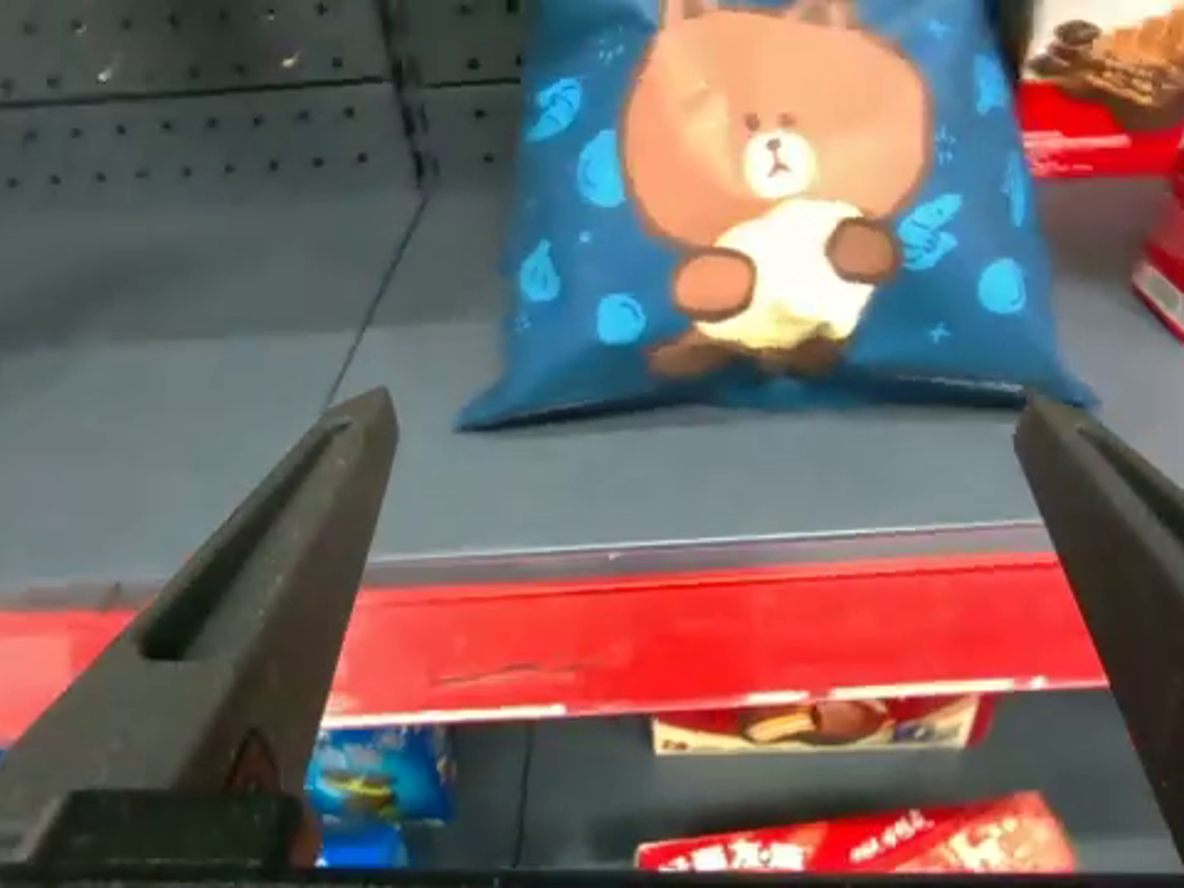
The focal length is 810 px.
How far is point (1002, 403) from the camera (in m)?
0.264
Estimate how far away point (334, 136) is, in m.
0.476
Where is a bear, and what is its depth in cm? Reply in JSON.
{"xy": [775, 119], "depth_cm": 22.4}
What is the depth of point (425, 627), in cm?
23.0
